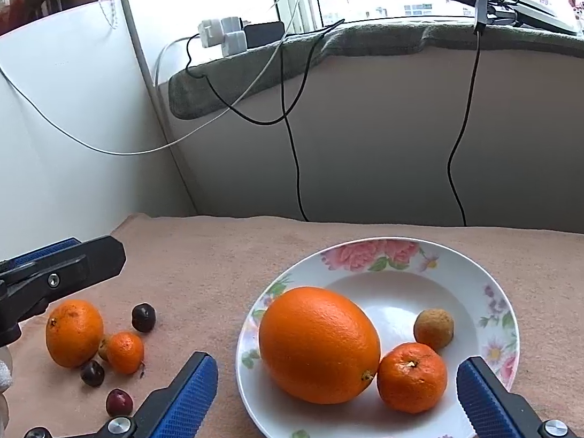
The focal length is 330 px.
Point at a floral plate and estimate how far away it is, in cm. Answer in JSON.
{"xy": [471, 273], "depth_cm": 22.0}
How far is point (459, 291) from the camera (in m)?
0.222
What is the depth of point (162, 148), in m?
0.529
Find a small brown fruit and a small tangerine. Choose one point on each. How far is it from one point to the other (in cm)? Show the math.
Small brown fruit: pixel (433, 329), depth ~ 19.6 cm
Small tangerine: pixel (125, 351), depth ~ 23.0 cm
Gap in the image plane ~ 23.9 cm
Depth gap = 23.0 - 19.6 = 3.4 cm
Total distance = sqrt(gap in the image plane**2 + depth gap**2) = sqrt(23.9**2 + 3.4**2) = 24.1 cm
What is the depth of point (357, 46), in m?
0.338
